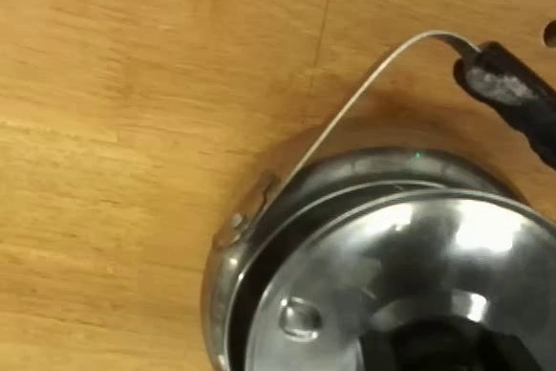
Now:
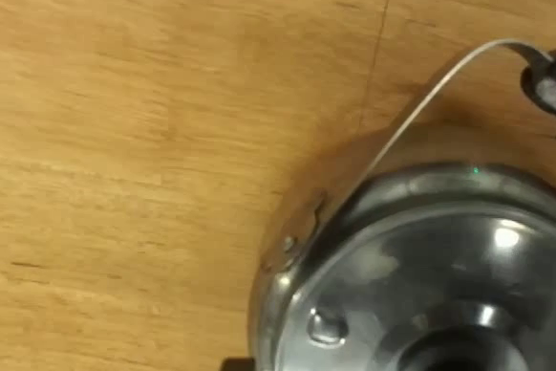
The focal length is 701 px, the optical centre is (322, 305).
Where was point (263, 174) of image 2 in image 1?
[217, 133]
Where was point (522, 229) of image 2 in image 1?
moved
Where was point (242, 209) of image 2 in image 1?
[196, 168]
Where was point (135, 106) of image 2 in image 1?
[90, 63]
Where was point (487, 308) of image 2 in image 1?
moved
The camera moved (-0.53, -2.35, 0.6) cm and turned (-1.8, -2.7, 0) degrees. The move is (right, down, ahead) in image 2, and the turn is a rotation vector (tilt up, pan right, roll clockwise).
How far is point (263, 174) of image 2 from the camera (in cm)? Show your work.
Match in image 1: (217, 133)
Lens distortion: small
With the camera's turn undone = (217, 133) rotated by (1.8, 2.7, 0) degrees = (250, 111)
Parallax in y = 111 - 174 = -63 px
Pixels from centre = 111 - 305 = -194 px
Depth = (focal length * move down - pixels from centre * move ahead) / parallax = (701 * (-2.35) - (-194) * 0.6) / (-63) = (-1647.35 - (-116.4)) / (-63) = -1530.95 / (-63) = 24.3 cm
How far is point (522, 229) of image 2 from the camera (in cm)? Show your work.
Match in image 1: it moved, so can't triangulate
Estimated depth ~ 17.3 cm
